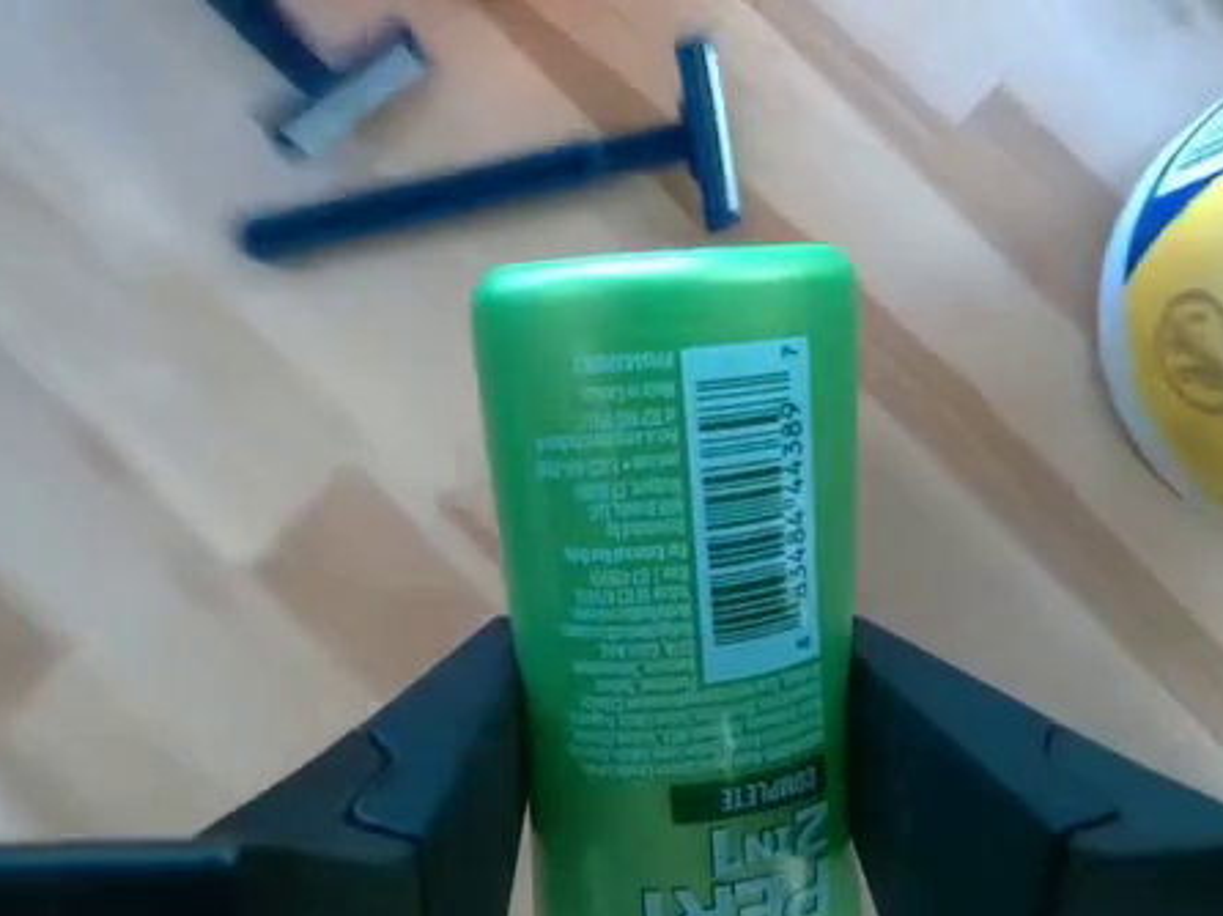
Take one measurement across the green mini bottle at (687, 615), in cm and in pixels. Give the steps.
True size ≈ 3.4 cm
Edge pixels: (511, 618), (854, 614)
Size in the image = √((854 − 511)² + (618 − 614)²) = 343 px
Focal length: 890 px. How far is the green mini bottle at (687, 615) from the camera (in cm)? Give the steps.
Distance from the camera = focal length × true size ÷ size in the image = 890 × 3.4 ÷ 343 = 8.8 cm
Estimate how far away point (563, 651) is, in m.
0.09
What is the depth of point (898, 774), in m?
0.08
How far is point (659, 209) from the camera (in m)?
0.21
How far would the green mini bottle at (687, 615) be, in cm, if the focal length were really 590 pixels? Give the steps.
Distance from the camera = focal length × true size ÷ size in the image = 590 × 3.4 ÷ 343 = 5.8 cm
